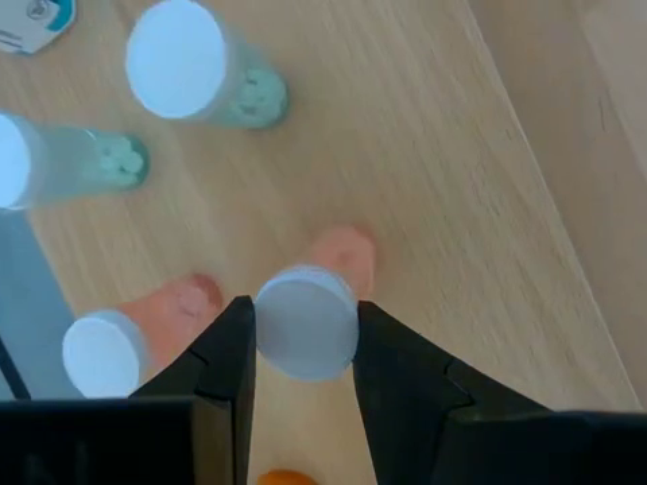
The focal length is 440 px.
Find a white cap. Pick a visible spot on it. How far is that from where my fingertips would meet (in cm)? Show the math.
Where the fingertips would meet: pixel (312, 323), depth ≈ 11.0 cm
White cap: pixel (305, 303), depth ≈ 9.7 cm
Forward = object depth - fingertip depth = 9.7 - 11.0 = -1.3 cm
Right of the fingertips ≈ -0.3 cm
Down from the fingertips ≈ -0.6 cm
Total distance = √(forward² + right² + down²) = √((-1.3)² + (-0.3)² + (-0.6)²) = 1.5 cm
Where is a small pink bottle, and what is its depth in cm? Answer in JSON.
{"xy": [126, 341], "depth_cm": 12.1}
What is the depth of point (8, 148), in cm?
11.9
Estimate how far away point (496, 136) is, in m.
0.139
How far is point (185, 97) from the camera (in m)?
0.101
